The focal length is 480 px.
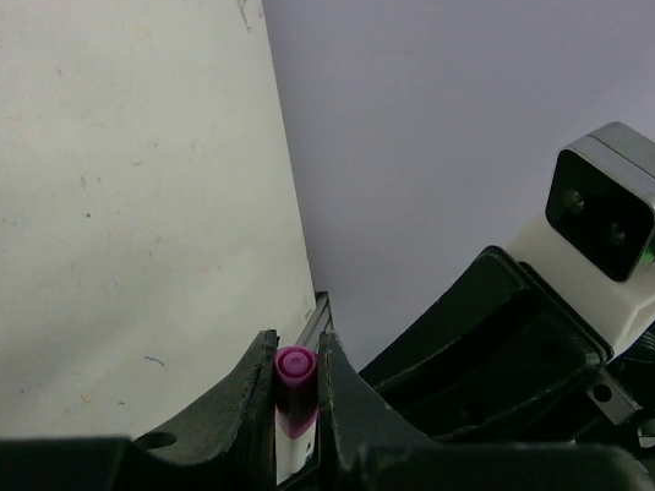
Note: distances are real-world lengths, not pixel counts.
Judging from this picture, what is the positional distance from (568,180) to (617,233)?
24mm

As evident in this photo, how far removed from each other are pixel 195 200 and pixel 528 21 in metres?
0.540

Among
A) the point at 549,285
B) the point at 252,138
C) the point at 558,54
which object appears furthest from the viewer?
the point at 558,54

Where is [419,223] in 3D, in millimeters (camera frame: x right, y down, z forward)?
(150, -35, 777)

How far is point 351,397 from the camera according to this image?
3.62 inches

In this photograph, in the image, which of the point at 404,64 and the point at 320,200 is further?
the point at 320,200

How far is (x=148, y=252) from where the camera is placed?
352mm

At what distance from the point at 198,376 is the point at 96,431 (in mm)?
125

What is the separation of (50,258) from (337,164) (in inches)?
21.93

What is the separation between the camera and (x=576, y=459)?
33 mm

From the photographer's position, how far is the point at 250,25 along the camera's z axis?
628 millimetres

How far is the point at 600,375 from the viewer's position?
16.4 centimetres

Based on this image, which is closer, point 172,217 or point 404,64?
point 172,217

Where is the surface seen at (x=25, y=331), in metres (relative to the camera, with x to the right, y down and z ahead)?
(-0.153, 0.044, 0.241)

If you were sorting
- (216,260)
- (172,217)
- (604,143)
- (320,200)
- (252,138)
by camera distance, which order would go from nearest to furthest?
1. (604,143)
2. (172,217)
3. (216,260)
4. (252,138)
5. (320,200)

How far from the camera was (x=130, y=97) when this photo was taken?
352 millimetres

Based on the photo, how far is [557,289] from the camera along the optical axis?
18.2 cm

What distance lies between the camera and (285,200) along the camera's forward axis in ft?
2.289

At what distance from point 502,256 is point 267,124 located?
1.692 ft

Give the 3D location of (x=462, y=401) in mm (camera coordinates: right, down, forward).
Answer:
(48, 55, 167)

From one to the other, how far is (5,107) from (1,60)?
0.079 ft

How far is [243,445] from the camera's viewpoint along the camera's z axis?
7.0 cm

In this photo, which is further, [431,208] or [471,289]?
[431,208]
